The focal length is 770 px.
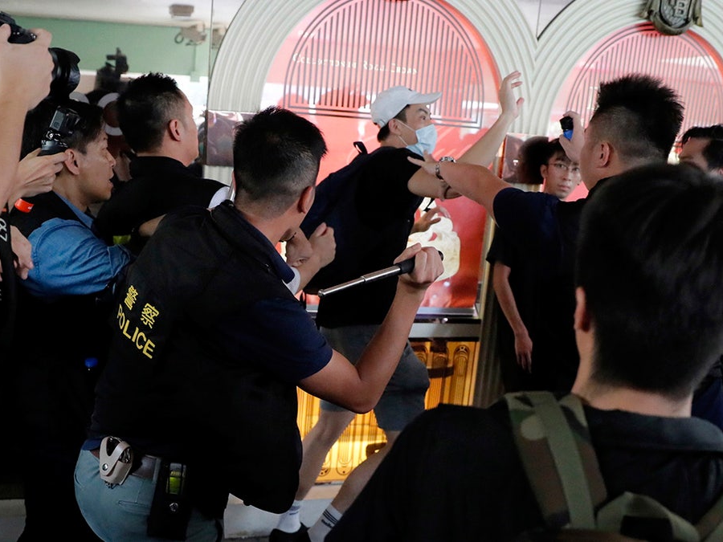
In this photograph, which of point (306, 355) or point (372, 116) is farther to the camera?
point (372, 116)

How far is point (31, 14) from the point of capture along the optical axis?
290 centimetres

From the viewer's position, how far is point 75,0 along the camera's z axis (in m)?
2.89

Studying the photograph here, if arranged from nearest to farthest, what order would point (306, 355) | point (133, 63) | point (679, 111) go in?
point (306, 355) < point (679, 111) < point (133, 63)

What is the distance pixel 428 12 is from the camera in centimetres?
325

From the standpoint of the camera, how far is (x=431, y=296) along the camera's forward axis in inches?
138

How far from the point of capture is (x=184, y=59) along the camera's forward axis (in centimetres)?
299

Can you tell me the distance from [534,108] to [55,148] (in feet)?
6.77

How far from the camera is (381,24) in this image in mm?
3227

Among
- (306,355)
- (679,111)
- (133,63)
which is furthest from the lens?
(133,63)

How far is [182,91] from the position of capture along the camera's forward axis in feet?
9.50

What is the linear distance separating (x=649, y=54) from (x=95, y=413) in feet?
9.55

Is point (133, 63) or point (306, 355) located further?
point (133, 63)

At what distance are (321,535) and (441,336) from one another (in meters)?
1.07

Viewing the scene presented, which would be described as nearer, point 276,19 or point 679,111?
point 679,111

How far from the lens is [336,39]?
10.4ft

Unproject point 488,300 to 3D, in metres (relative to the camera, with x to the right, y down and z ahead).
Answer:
(0.59, 0.14, 3.52)

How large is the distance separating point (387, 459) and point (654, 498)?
13.0 inches

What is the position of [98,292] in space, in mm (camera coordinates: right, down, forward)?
(-763, 63, 2280)

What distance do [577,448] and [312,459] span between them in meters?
2.31

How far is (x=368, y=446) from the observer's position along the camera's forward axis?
11.6ft

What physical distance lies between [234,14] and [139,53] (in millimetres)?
393

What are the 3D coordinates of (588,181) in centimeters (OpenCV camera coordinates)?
(66, -26, 221)
